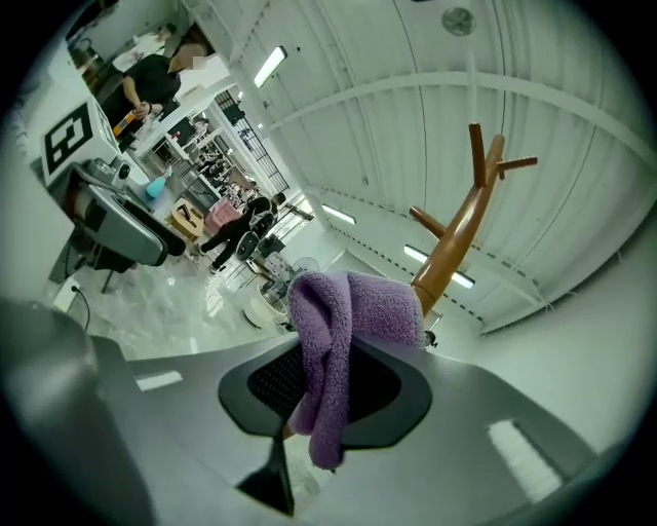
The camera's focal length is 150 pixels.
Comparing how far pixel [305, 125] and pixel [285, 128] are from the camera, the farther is pixel [285, 128].
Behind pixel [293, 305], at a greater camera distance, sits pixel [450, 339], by 2.51 meters.
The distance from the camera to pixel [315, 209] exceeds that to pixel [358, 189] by 1.94 meters.
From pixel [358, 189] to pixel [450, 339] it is 3.68 meters.
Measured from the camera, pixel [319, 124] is 2.13 meters away.
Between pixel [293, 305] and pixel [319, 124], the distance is 3.04 meters.
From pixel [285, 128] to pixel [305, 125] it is 0.86 meters.
